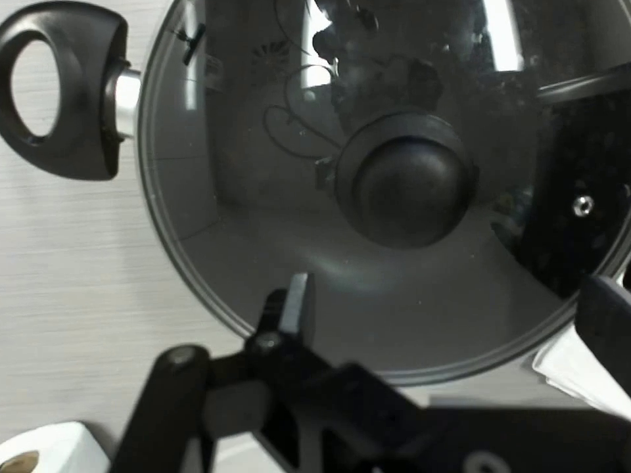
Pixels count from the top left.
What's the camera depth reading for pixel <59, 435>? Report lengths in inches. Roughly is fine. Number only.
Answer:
16
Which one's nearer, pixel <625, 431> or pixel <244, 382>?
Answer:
pixel <625, 431>
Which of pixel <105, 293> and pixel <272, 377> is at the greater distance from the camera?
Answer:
pixel <105, 293>
